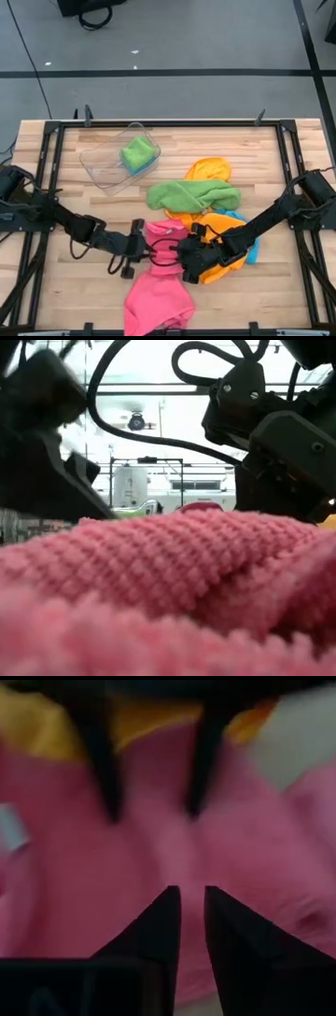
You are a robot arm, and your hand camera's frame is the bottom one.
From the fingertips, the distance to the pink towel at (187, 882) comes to 4cm.
